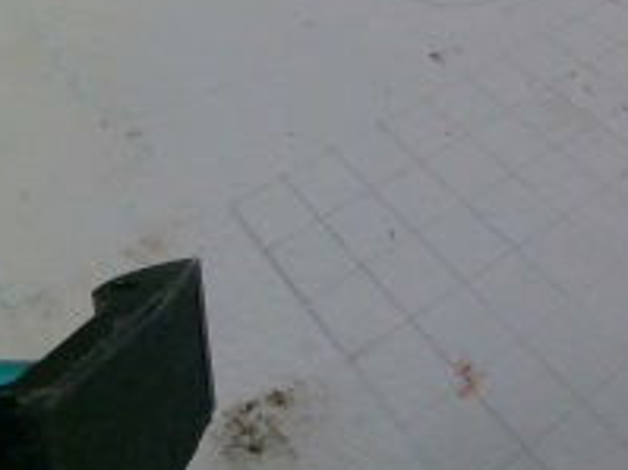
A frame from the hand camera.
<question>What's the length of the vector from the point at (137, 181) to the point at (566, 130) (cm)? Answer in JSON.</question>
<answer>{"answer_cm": 14.6}</answer>
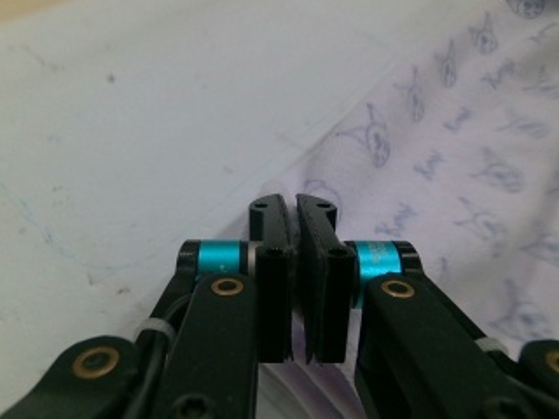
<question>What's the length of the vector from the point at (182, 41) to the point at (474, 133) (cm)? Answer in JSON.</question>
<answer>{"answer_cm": 20.9}</answer>
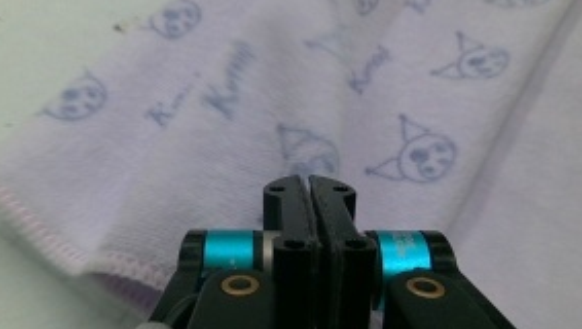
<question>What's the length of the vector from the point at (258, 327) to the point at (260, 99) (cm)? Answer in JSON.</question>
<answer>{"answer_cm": 11.5}</answer>
